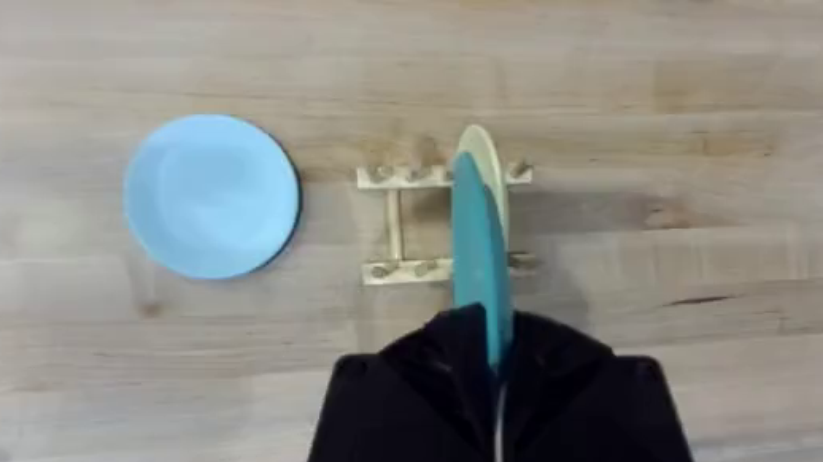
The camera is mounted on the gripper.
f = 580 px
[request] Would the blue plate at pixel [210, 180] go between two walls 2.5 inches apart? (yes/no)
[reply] No.
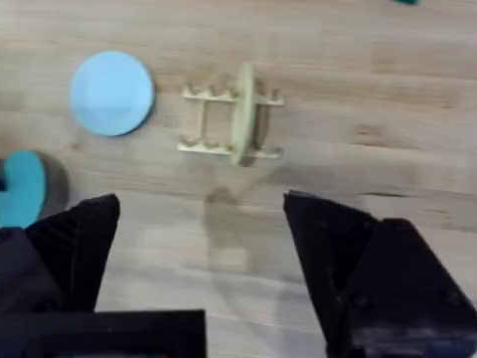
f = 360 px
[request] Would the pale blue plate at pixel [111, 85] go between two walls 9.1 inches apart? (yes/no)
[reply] Yes.
